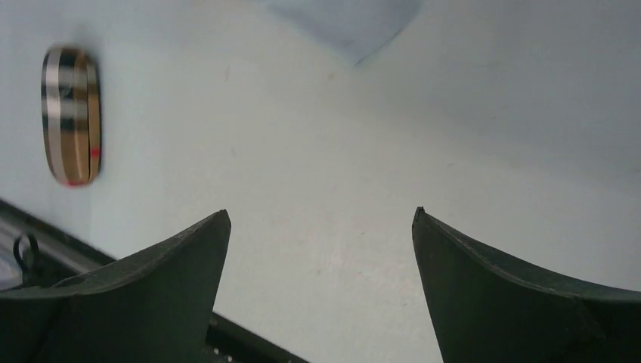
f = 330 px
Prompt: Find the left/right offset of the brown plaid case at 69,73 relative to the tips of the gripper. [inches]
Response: Close to 10.6 inches left.

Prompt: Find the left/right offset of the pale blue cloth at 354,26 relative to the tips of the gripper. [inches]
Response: Close to 1.0 inches right.

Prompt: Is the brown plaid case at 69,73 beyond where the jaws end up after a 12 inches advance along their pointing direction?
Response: no

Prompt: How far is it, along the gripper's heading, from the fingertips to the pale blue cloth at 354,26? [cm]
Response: About 16.2 centimeters.

